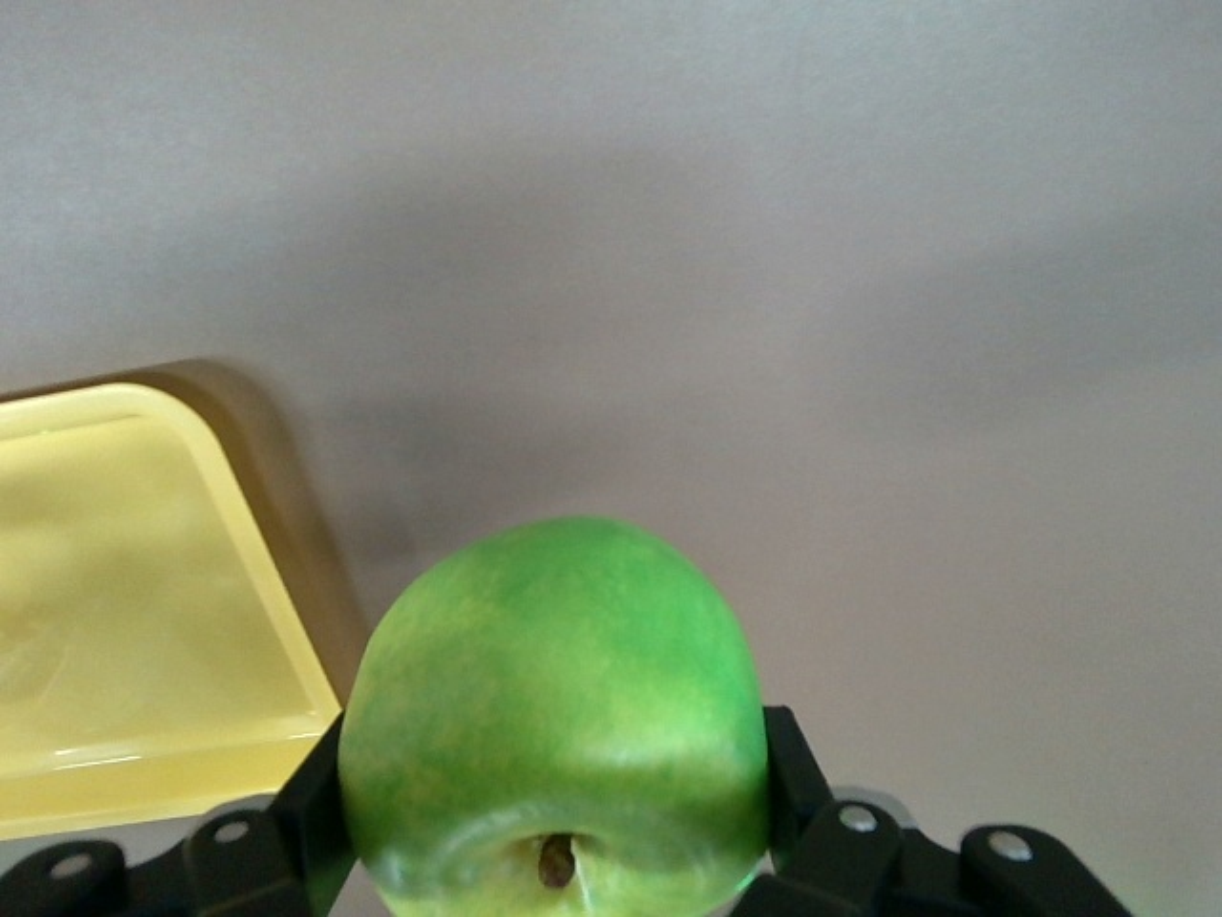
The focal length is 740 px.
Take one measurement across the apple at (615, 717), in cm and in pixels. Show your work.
Physical span ≈ 7.3 cm
Opposite edges: (346, 717), (762, 717)
Span in pixels = 762 - 346 = 416 px
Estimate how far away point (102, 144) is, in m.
0.30
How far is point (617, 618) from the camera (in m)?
0.12
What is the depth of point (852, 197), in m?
0.31
